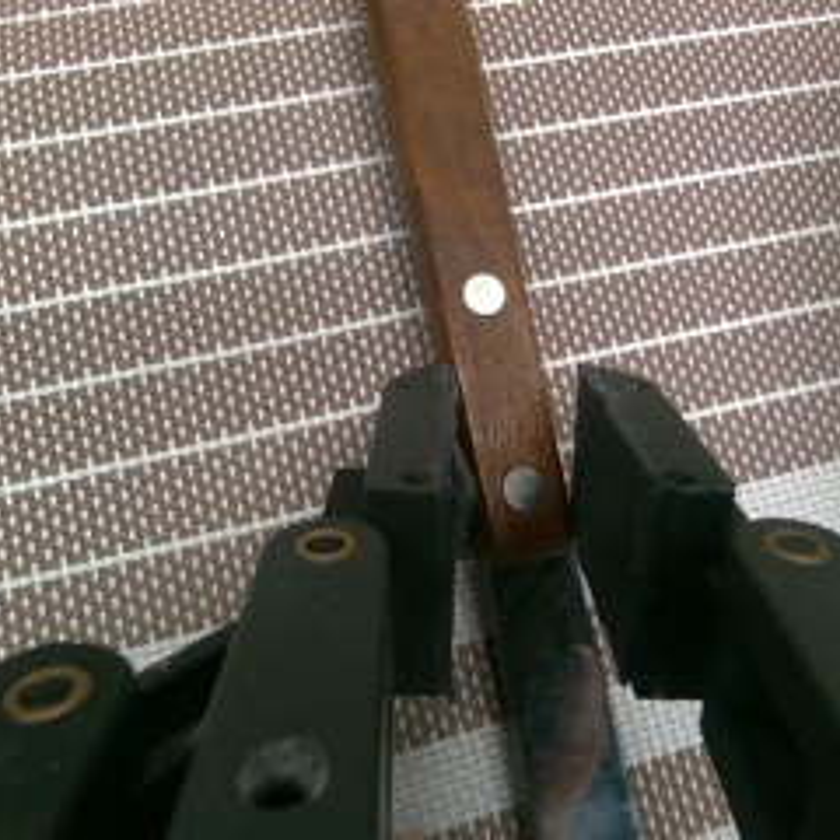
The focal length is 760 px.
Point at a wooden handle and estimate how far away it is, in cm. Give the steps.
Pixel: (491, 362)
Endpoints: (425, 285), (518, 266)
Apparent size = sqrt((518 - 425)**2 + (285 - 266)**2) = 95 px
Physical size ~ 1.2 cm
Depth = focal length * physical size / apparent size = 760 * 1.2 / 95 = 9.6 cm
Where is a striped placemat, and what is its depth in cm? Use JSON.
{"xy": [768, 152], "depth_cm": 12.9}
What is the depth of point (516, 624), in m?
0.094
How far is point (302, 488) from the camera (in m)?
0.110
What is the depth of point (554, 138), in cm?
12.5
